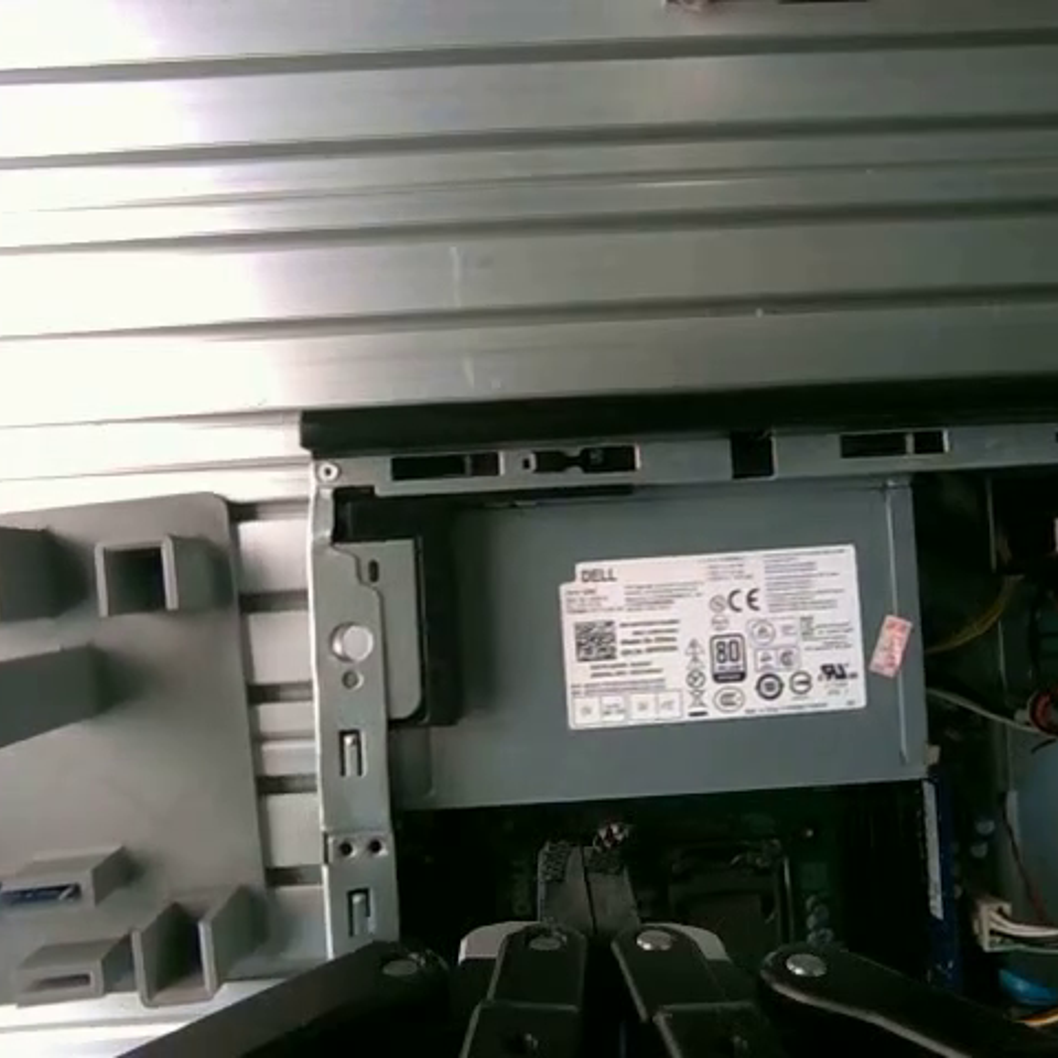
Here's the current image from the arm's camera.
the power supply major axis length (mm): 114
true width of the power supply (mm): 78
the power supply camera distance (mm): 225
